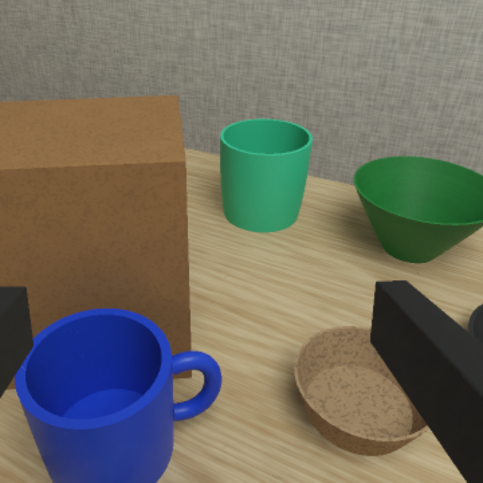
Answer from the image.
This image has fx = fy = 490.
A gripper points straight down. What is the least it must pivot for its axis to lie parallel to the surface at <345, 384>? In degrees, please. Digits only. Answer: 90
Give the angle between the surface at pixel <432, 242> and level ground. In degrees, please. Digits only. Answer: 60
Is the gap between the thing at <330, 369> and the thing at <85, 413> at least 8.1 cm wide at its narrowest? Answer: No.
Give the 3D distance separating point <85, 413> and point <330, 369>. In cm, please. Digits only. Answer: 15.9
